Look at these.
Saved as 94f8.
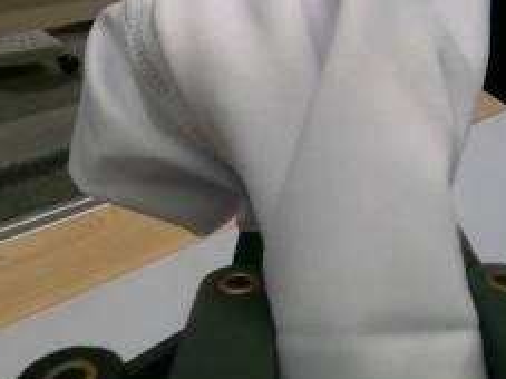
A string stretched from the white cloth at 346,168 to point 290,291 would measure 0.8 inches.
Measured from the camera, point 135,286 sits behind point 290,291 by 11.8 inches.
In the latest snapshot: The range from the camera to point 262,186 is 3.1 inches.
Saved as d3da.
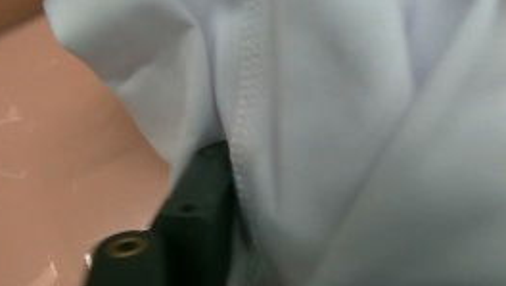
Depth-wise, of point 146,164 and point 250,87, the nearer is point 250,87.
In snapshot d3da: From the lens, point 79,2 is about 2.9 inches away.
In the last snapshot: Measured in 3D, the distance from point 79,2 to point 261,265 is 2.2 inches.
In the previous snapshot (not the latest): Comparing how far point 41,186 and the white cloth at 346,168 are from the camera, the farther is point 41,186.
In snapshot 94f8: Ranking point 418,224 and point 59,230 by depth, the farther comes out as point 59,230.
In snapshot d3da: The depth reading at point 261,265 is 3.0 inches.
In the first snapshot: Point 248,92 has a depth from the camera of 3.1 inches.
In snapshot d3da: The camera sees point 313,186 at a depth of 2.8 inches.
